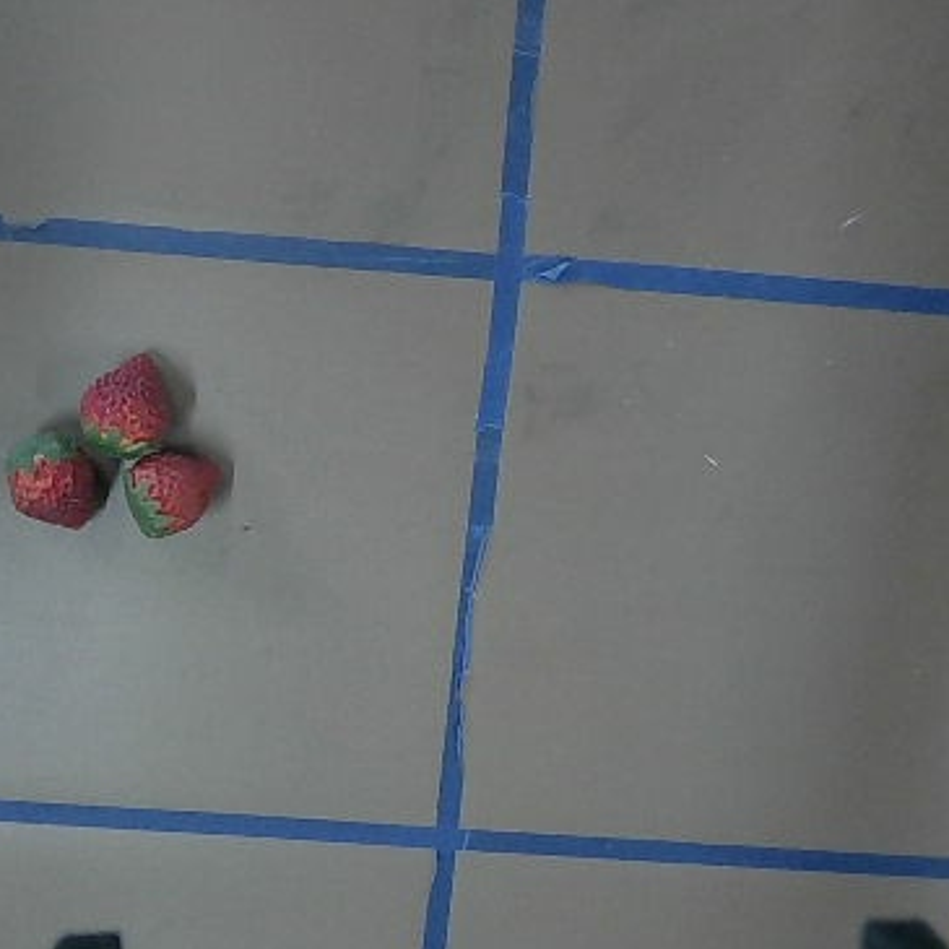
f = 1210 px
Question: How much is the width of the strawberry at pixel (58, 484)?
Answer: 3.2 cm

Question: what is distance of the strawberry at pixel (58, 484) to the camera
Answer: 44.5 cm

